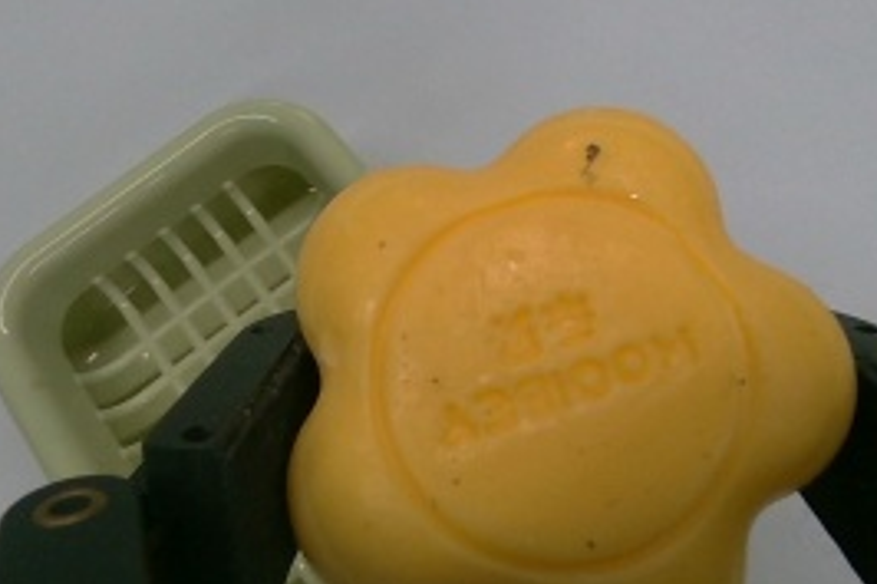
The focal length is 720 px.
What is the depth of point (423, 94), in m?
0.189
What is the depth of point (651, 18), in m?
0.191
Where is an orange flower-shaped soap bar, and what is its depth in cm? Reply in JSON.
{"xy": [591, 390], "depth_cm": 6.8}
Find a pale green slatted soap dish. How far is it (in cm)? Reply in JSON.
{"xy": [136, 288], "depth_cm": 16.2}
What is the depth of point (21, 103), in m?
0.194
